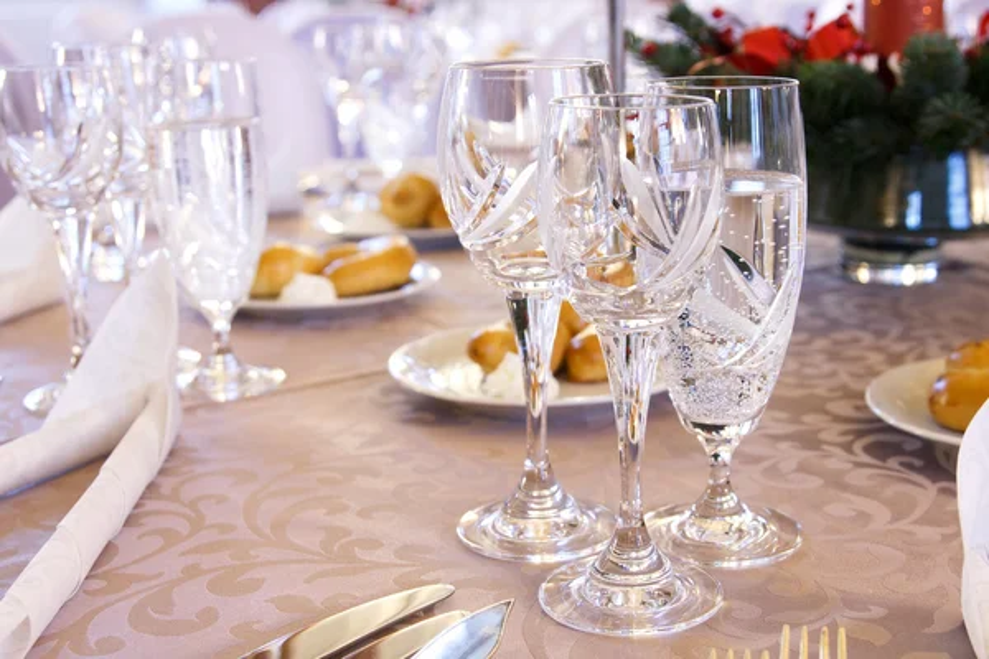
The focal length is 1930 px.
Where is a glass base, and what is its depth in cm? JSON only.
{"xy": [630, 602], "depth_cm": 71.6}
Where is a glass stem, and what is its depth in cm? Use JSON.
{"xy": [632, 442], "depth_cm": 72.5}
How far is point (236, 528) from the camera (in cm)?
79.3
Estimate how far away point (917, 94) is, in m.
1.040
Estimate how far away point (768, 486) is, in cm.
82.8
